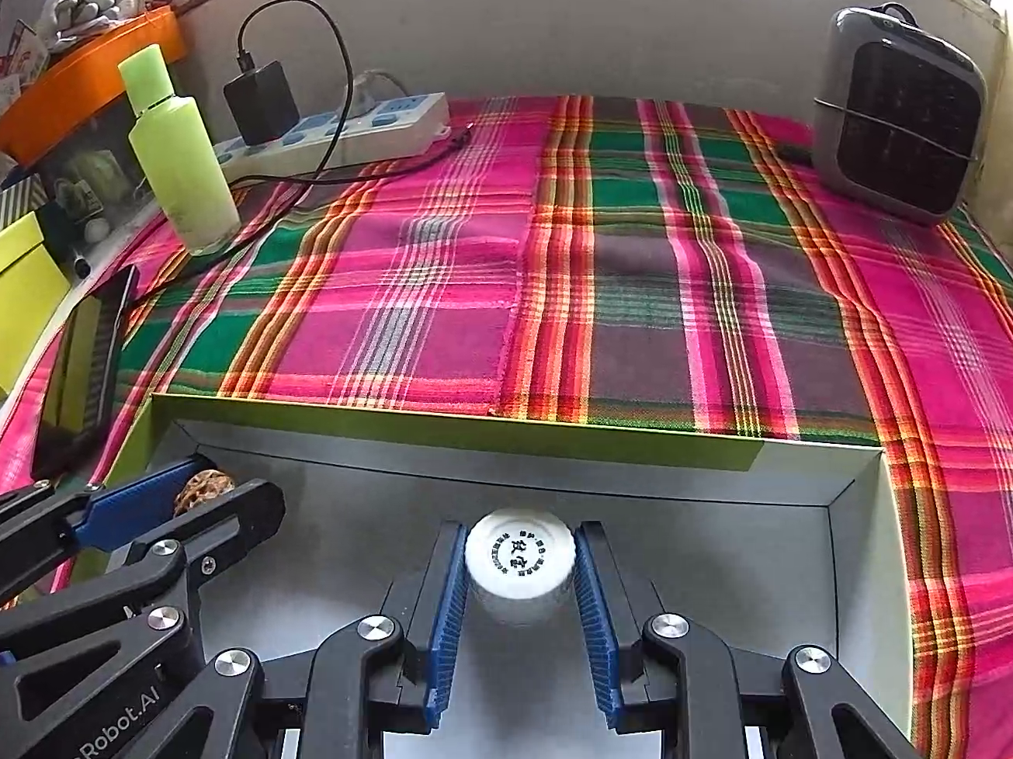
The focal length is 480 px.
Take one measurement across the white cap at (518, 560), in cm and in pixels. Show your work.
True size ≈ 2.9 cm
Endpoints: (514, 623), (523, 509)
Size in the image = √((523 − 514)² + (623 − 509)²) = 114 px
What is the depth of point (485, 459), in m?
0.13
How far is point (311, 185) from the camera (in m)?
0.29
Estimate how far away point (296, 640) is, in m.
0.12
